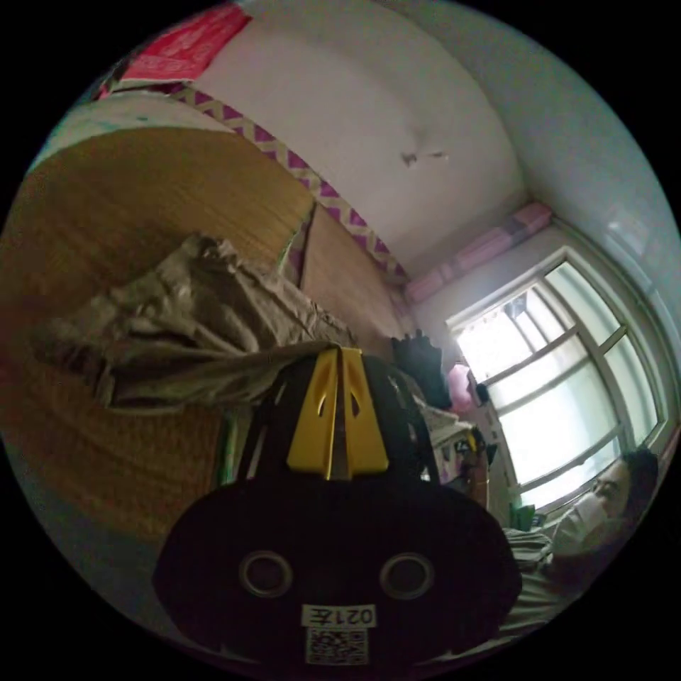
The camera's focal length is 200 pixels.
Comparing how far the surface at (225, 474) and the surface at (513, 437) are from the camera, the nearer is the surface at (225, 474).
The surface at (215, 249) lies at roughly 1.1 feet from the camera.
Along the camera's viewing axis, the surface at (461, 248) is 6.7 feet out.
Of the surface at (372, 322) and the surface at (399, 211), nearest the camera position is the surface at (372, 322).
The estimated depth of the surface at (456, 211) from the camera is 5.4 feet.
